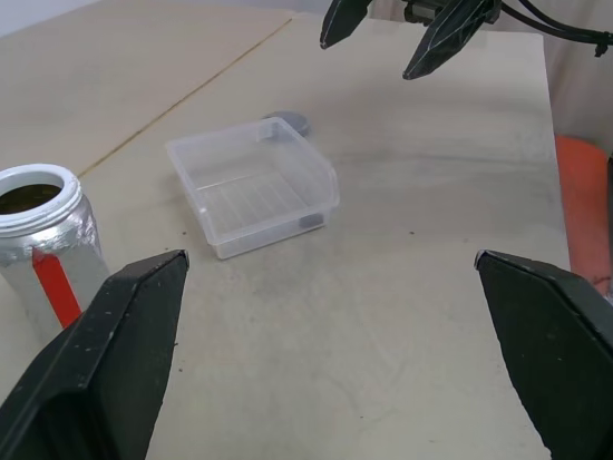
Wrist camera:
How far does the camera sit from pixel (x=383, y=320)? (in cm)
about 25.5 cm
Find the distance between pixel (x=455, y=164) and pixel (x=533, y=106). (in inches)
about 6.3 in
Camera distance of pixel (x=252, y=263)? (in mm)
about 289 mm
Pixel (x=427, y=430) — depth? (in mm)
about 206 mm
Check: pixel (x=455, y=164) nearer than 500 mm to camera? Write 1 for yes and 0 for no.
1
